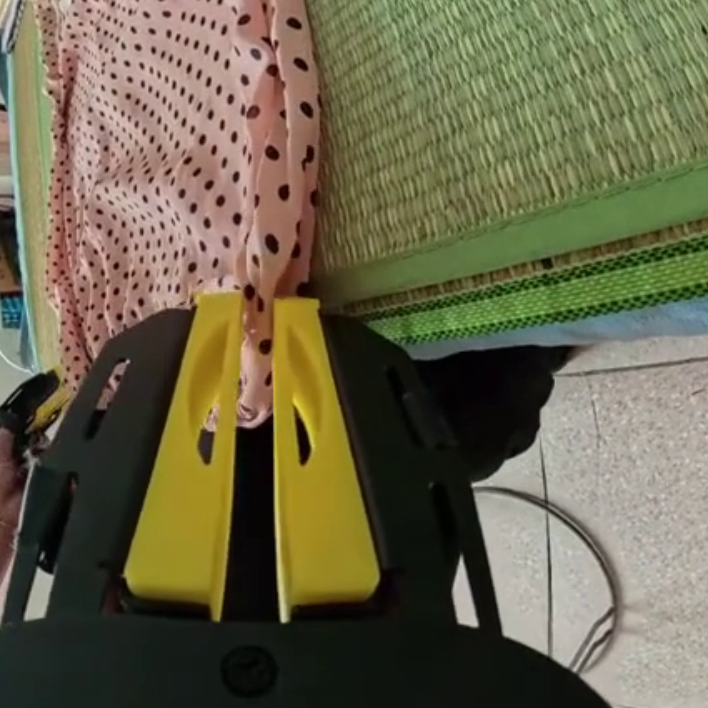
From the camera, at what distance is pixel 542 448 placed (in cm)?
78.1

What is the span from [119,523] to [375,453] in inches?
1.76

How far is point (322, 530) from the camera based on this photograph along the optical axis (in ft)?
0.23

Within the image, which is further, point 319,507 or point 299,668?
point 319,507

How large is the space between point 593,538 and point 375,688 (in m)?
0.85

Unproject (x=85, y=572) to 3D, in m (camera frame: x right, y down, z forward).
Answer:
(-0.037, 0.032, 0.055)

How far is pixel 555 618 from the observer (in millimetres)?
794

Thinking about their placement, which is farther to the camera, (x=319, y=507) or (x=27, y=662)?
(x=319, y=507)

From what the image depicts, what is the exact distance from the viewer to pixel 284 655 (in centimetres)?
4.9

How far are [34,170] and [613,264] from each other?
97.7 centimetres

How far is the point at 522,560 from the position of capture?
0.84 m

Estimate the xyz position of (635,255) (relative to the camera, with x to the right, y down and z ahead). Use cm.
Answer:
(7.6, -2.4, 11.3)

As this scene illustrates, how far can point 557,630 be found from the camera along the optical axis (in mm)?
795

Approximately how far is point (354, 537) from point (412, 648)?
2.2 centimetres

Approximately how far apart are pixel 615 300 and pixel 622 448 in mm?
682

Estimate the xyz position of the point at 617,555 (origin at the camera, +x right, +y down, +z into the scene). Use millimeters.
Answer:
(455, 335, 702)

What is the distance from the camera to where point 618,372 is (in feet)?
2.19

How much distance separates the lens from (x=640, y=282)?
0.12 metres

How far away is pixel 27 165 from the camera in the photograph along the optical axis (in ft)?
2.48

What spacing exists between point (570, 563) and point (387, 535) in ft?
2.85
